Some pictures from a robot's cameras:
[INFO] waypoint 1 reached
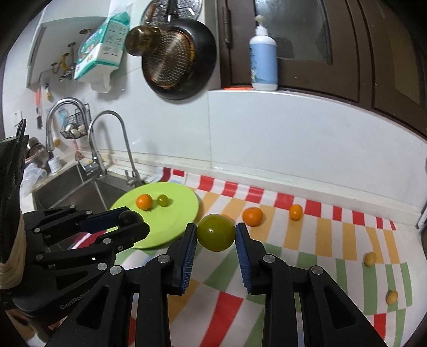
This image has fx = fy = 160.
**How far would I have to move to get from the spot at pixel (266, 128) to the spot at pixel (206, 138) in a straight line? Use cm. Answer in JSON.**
{"answer_cm": 15.6}

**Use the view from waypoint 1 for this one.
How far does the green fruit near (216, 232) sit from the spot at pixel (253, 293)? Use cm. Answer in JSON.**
{"answer_cm": 5.2}

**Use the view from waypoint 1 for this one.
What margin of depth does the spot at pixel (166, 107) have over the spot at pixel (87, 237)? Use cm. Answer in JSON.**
{"answer_cm": 12.8}

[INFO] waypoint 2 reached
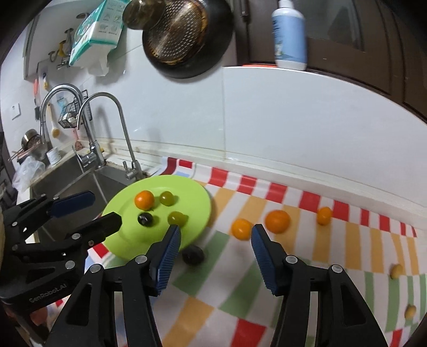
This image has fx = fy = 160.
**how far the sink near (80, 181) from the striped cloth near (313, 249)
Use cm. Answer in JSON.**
{"answer_cm": 72.1}

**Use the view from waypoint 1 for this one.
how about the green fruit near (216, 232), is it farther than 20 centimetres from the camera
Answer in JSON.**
{"answer": false}

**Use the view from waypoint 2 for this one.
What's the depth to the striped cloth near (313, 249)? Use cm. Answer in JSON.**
{"answer_cm": 21.5}

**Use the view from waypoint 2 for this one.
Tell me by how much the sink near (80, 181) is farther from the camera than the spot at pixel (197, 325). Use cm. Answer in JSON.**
{"answer_cm": 32.4}

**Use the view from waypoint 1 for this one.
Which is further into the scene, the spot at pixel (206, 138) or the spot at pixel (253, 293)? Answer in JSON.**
{"answer": "spot at pixel (206, 138)"}

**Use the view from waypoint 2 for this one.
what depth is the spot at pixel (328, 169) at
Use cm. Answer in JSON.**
{"answer_cm": 27.3}

